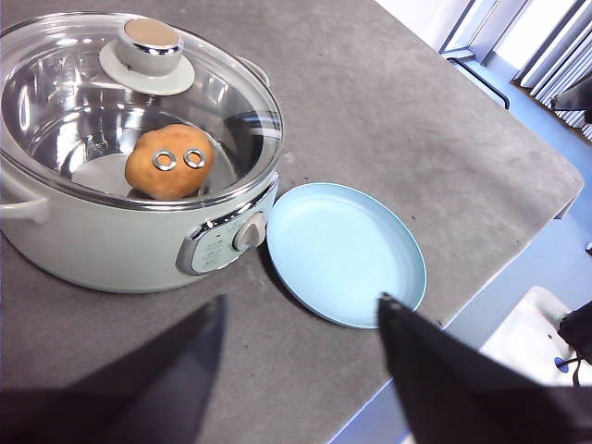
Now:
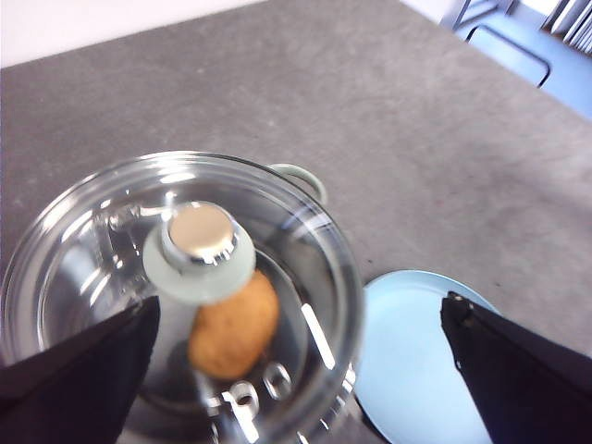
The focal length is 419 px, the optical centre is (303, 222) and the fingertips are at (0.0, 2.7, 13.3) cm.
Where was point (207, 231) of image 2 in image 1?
[157, 39]
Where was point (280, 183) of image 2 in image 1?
[231, 65]
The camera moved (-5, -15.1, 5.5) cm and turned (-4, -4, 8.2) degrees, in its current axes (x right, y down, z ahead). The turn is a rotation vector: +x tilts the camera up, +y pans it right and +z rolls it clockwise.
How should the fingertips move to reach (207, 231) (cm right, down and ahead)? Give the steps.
In image 1: (157, 39)
Lens distortion: small
Without the rotation = (157, 39) rotated by (4, 4, -8.2) degrees = (158, 29)
Disparity in y = 29 - 231 = -202 px
Pixels from centre = 29 - 222 = -193 px
Depth = (focal length * move down - pixels from centre * move ahead) / disparity = (419 * (-15.1) - (-193) * 5.5) / (-202) = (-6326.9 - (-1061.5)) / (-202) = -5265.4 / (-202) = 26.1 cm
Right of the camera = (x - centre x) * depth / focal length = (207 - 303) * 26.1 / 419 = -6.0 cm
Down from the camera = (y - centre y) * depth / focal length = (231 - 222) * 26.1 / 419 = 0.6 cm
From the fingertips = (right, down, depth) - fingertips = (-6.0, 0.6, 26.1) - (0.0, 2.7, 13.3) = (-6.0, -2.1, 12.8) cm
Between the fingers? no
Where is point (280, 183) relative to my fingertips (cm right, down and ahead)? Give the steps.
In image 1: (231, 65)
Lens distortion: small
Without the rotation = (231, 65) rotated by (4, 4, -8.2) degrees = (235, 43)
Disparity in y = 43 - 183 = -140 px
Pixels from centre = 43 - 222 = -179 px
Depth = (focal length * move down - pixels from centre * move ahead) / disparity = (419 * (-15.1) - (-179) * 5.5) / (-140) = (-6326.9 - (-984.5)) / (-140) = -5342.4 / (-140) = 38.2 cm
Right of the camera = (x - centre x) * depth / focal length = (280 - 303) * 38.2 / 419 = -2.1 cm
Down from the camera = (y - centre y) * depth / focal length = (183 - 222) * 38.2 / 419 = -3.6 cm
From the fingertips = (right, down, depth) - fingertips = (-2.1, -3.6, 38.2) - (0.0, 2.7, 13.3) = (-2.1, -6.3, 24.9) cm
Between the fingers? no
